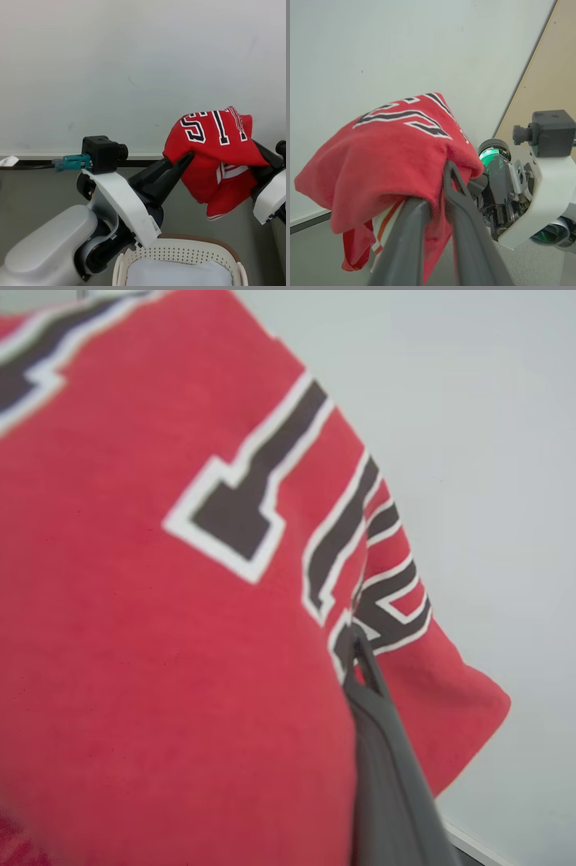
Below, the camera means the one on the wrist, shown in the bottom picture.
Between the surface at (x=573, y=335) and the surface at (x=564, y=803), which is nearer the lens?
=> the surface at (x=573, y=335)
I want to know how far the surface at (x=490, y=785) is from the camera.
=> ~56.0 cm
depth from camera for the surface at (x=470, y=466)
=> ~50.4 cm
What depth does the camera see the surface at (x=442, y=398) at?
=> ~51.3 cm
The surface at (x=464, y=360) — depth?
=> ~48.5 cm
